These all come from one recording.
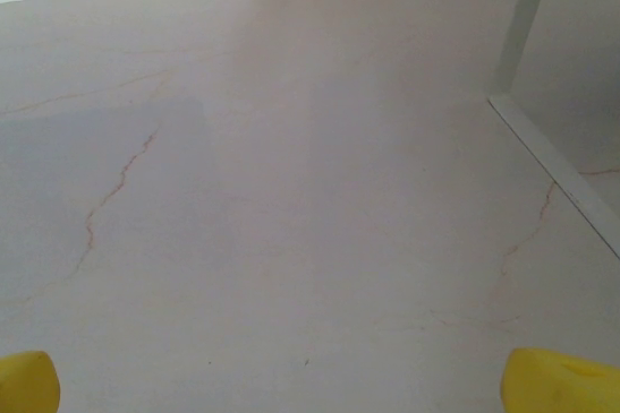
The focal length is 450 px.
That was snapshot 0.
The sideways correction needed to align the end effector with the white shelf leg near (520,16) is 11.8 cm right.
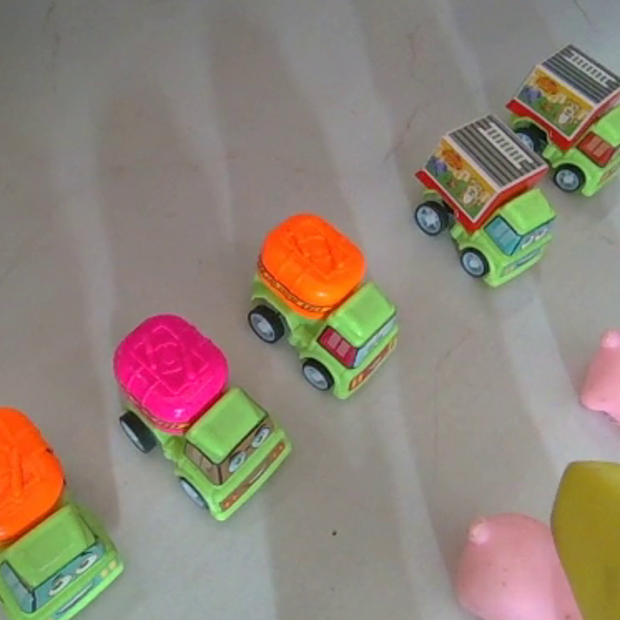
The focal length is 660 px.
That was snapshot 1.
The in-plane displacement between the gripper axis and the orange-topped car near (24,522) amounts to 4.5 cm left and 4.5 cm down.
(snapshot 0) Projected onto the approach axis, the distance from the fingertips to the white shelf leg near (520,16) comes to 16.5 cm.
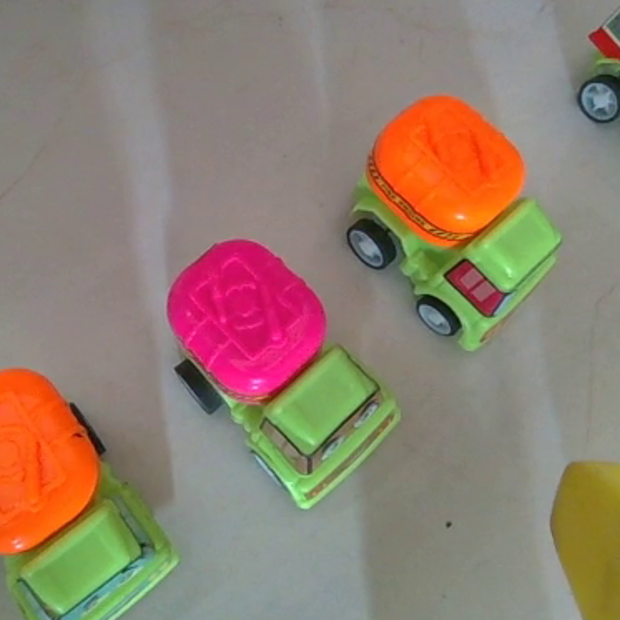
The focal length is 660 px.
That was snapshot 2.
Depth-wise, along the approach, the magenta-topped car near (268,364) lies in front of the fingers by 3.0 cm.
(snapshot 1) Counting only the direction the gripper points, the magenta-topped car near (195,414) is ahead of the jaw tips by 6.4 cm.
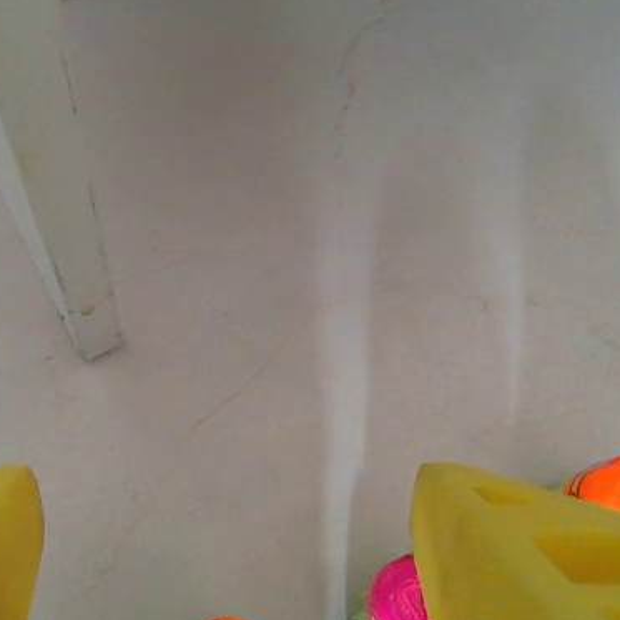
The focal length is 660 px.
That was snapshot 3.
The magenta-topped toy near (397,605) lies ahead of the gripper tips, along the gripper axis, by 2.1 cm.
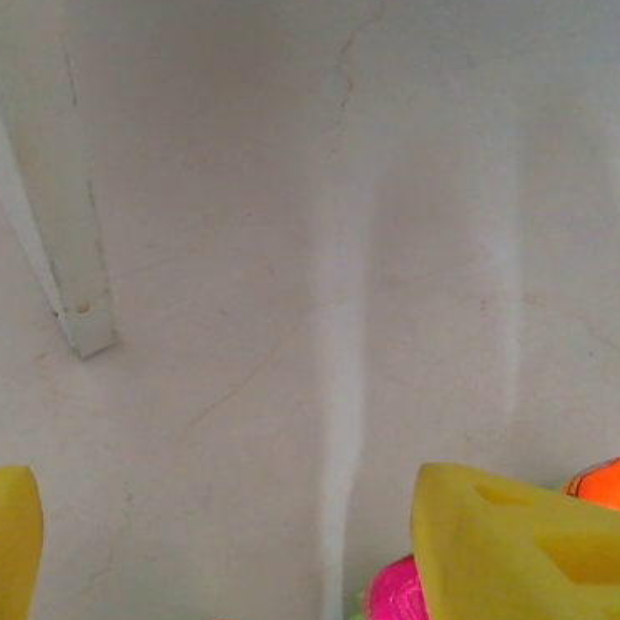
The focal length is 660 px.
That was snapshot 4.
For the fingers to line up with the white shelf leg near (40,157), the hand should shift 2.8 cm left.
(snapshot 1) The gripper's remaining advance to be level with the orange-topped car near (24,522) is 3.6 cm.
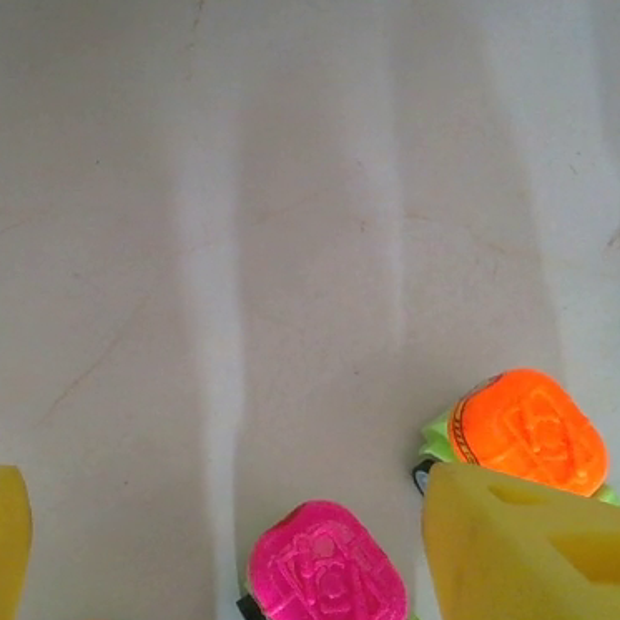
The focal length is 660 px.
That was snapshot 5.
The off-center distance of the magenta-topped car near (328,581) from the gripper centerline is 2.0 cm right.
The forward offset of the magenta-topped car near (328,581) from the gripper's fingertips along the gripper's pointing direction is 1.4 cm.
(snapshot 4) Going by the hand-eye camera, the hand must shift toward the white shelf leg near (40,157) up.
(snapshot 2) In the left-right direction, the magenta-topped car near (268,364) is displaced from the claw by 0.8 cm right.
